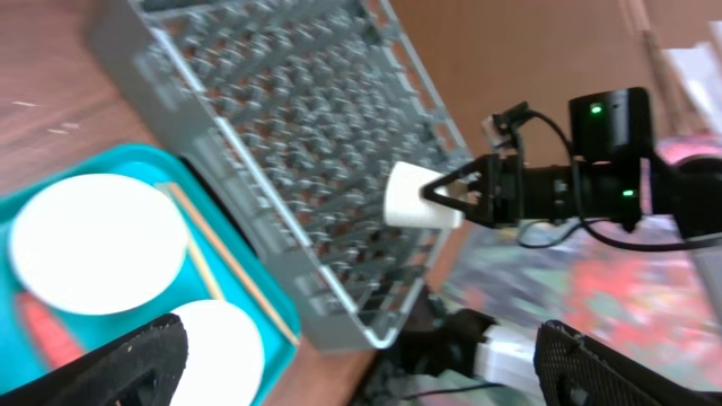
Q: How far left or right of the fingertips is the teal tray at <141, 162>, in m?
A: 0.236 metres left.
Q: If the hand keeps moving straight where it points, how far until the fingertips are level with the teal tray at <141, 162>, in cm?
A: 29.7 centimetres.
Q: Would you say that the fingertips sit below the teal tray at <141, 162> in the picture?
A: Yes.
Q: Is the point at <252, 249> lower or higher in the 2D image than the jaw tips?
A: Higher.
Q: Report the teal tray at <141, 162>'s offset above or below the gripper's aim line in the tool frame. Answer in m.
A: 0.059 metres down.
